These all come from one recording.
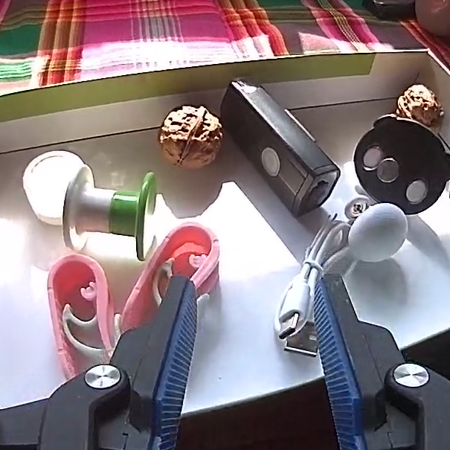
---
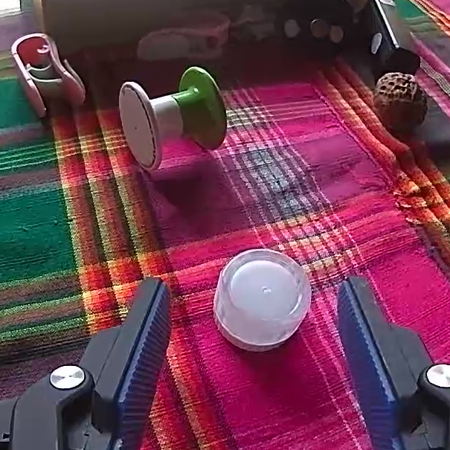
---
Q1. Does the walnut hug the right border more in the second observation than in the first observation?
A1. yes

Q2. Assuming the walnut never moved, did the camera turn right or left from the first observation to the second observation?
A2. left

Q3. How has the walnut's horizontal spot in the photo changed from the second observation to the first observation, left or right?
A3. left

